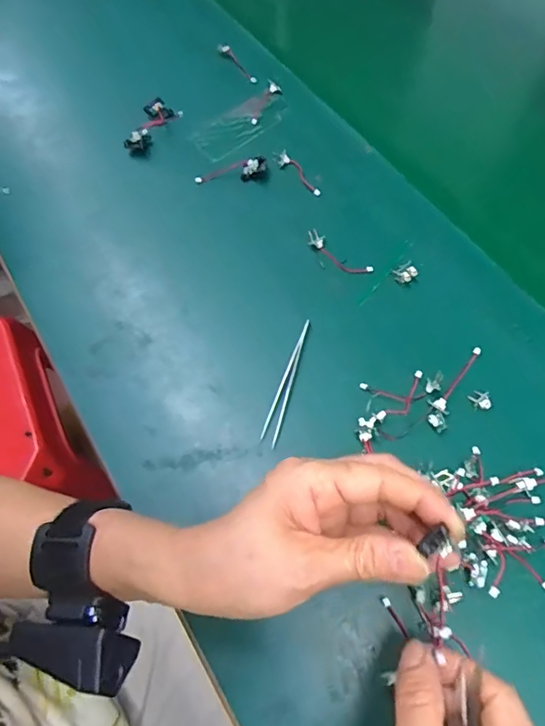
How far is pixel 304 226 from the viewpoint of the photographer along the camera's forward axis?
437 millimetres

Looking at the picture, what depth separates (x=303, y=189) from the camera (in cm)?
46.1

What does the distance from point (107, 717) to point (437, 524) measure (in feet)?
0.953

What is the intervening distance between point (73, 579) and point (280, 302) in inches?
9.50

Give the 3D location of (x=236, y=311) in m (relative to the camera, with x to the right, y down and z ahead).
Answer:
(-0.029, -0.042, 0.403)

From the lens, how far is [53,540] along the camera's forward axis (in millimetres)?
277

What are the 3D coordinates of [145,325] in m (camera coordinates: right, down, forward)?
(-0.103, -0.031, 0.408)

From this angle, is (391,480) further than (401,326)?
No

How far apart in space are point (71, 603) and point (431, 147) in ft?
7.078

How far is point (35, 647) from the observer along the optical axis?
285mm

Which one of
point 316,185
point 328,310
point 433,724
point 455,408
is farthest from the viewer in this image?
point 316,185

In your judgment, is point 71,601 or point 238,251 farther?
point 238,251

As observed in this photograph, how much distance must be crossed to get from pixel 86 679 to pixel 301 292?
11.51 inches

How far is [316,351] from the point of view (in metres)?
0.386

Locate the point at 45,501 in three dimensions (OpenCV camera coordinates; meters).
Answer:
(-0.142, 0.087, 0.315)

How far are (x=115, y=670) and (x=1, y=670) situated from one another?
162mm

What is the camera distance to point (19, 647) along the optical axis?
0.953 feet

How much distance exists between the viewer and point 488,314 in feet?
1.293

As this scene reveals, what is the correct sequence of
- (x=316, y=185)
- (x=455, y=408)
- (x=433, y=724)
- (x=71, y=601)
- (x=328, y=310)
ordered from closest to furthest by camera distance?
(x=433, y=724) < (x=71, y=601) < (x=455, y=408) < (x=328, y=310) < (x=316, y=185)

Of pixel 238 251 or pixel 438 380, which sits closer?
pixel 438 380

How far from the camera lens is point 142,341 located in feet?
1.324

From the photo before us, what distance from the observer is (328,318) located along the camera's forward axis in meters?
0.397

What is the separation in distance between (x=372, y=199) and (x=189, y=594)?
35.3 cm
